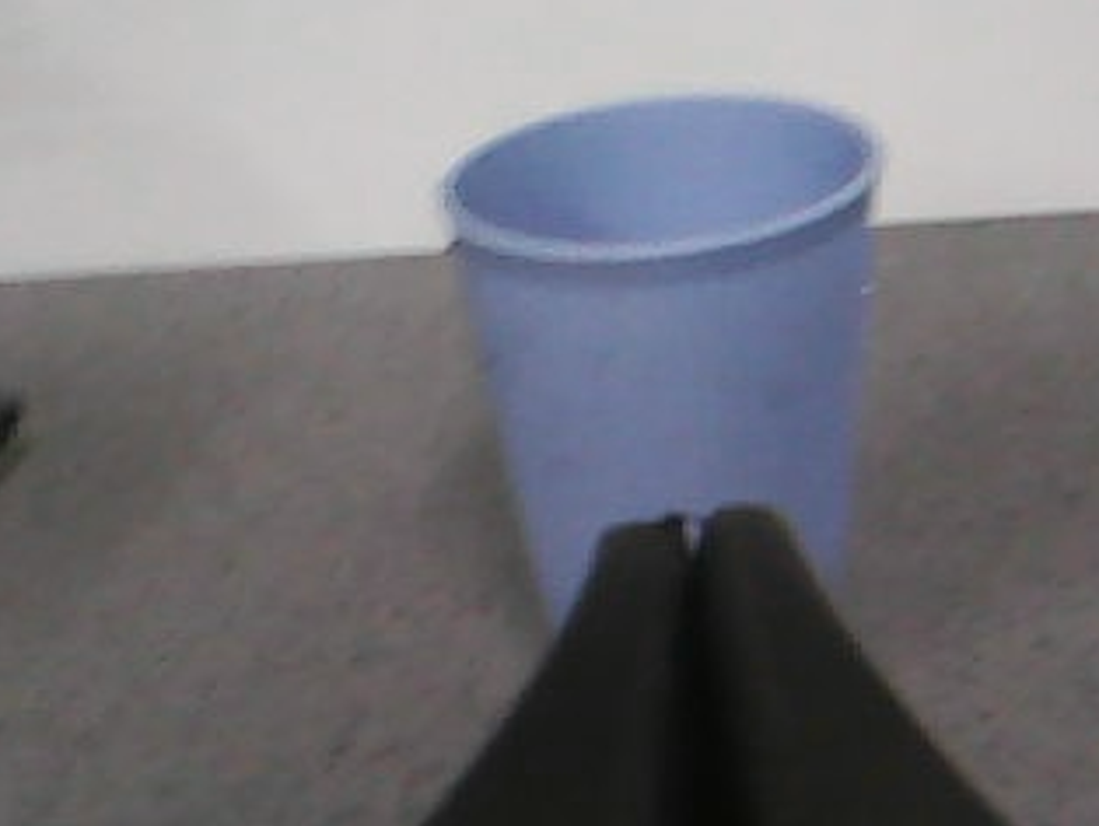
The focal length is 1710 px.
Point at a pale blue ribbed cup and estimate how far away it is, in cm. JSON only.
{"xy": [666, 257], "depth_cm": 27.9}
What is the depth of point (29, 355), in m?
0.525
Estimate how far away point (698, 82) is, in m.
0.549
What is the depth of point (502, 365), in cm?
30.8
